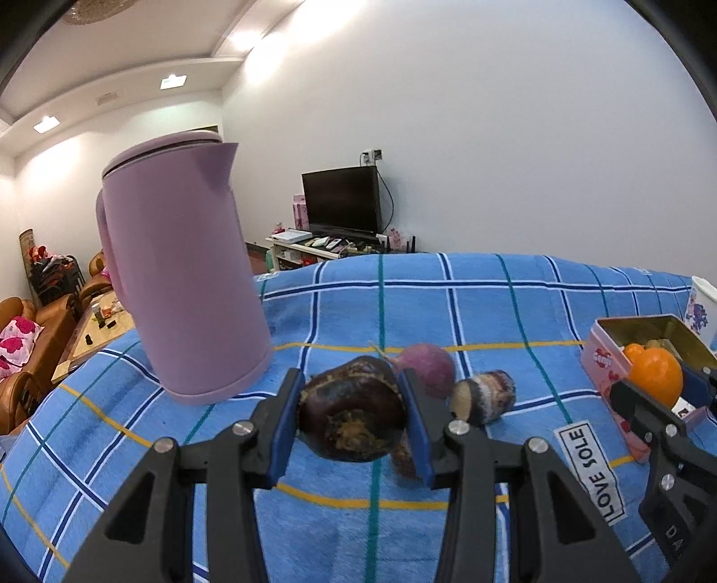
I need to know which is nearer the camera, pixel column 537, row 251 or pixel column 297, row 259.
pixel column 537, row 251
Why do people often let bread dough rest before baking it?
Resting gives the yeast time to make gas so that the dough rises.
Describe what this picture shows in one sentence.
A black gripper holds a dark brown, roundish object above a blue plaid cloth, with a lilac kettle, other produce-like items and a box of orange fruit nearby in a living room.
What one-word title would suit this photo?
Gripped
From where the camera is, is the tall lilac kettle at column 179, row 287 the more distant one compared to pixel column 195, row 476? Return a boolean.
true
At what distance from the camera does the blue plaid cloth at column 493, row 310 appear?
27.6 cm
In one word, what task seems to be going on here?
Grasping
